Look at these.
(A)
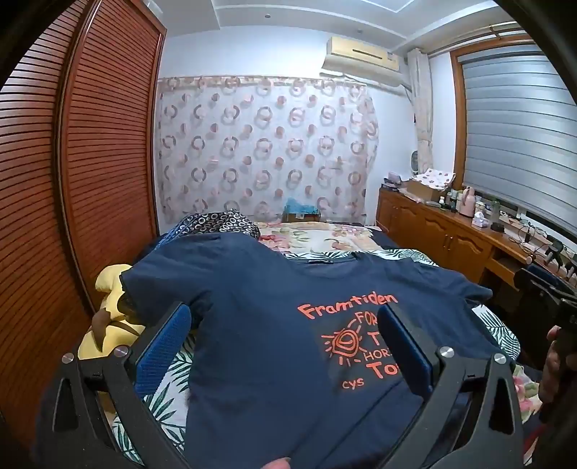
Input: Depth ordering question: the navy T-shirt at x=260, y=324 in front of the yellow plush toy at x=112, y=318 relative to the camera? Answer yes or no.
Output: yes
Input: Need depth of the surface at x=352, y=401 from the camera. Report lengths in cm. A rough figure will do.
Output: about 19 cm
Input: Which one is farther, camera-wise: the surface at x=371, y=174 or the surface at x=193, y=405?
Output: the surface at x=371, y=174
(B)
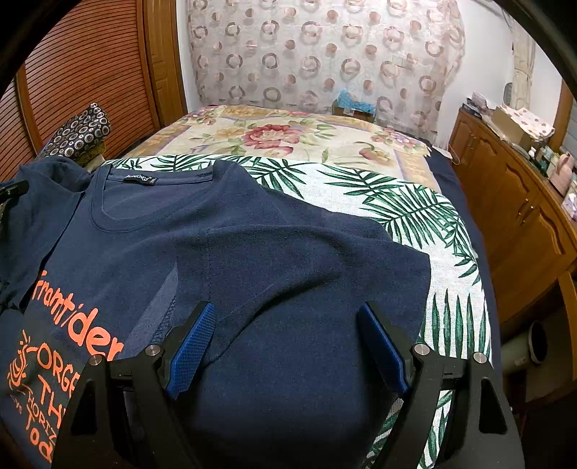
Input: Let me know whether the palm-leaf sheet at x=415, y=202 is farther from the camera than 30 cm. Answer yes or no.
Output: no
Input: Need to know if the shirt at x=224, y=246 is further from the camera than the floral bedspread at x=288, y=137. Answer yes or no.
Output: no
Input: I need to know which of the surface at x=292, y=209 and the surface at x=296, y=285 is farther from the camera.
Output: the surface at x=292, y=209
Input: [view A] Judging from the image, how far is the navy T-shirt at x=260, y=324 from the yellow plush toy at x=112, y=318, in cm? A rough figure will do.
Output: about 33 cm
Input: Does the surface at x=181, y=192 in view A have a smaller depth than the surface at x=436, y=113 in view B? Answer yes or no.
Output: no
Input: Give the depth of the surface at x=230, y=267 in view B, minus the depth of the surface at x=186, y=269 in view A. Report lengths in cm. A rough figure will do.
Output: -18 cm
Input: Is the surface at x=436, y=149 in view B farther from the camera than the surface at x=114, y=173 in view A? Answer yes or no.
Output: yes
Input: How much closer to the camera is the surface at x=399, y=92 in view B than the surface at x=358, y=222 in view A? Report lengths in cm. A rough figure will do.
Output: 104 cm
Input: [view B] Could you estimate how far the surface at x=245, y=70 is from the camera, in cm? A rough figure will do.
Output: about 140 cm
